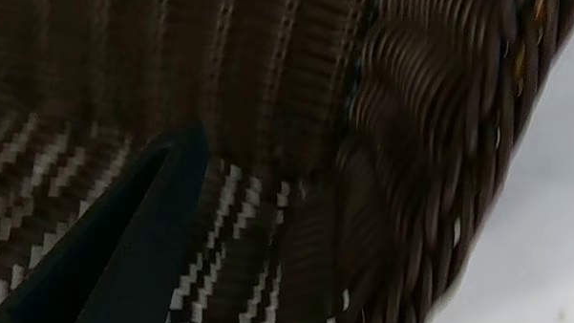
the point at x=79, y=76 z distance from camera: 25.2 centimetres
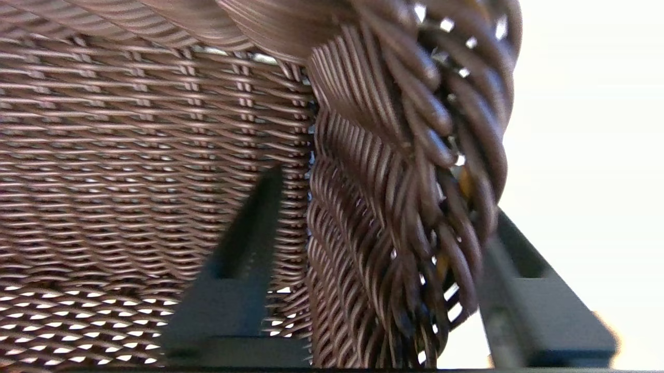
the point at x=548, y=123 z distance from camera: 17.4 centimetres
